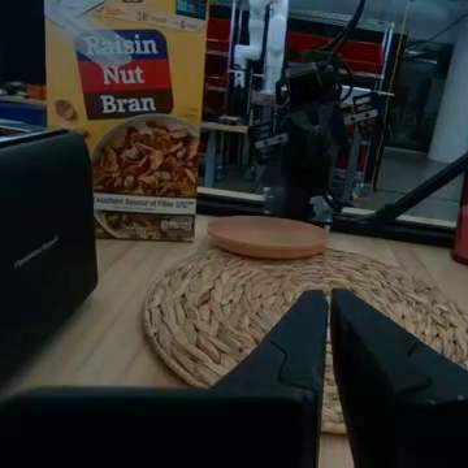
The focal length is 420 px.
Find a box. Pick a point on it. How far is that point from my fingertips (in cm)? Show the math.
Where the fingertips would meet: pixel (332, 311), depth ≈ 11.0 cm
Box: pixel (125, 44), depth ≈ 51.1 cm
Ahead = object depth − fingertip depth = 51.1 − 11.0 = 40.1 cm
Right of the fingertips ≈ -21.6 cm
Down from the fingertips ≈ -25.5 cm
Total distance = √(ahead² + right² + down²) = √(40.1² + (-21.6)² + (-25.5)²) = 52.2 cm
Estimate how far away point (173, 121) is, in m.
0.559
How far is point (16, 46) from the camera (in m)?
3.719
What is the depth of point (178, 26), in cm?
51.7
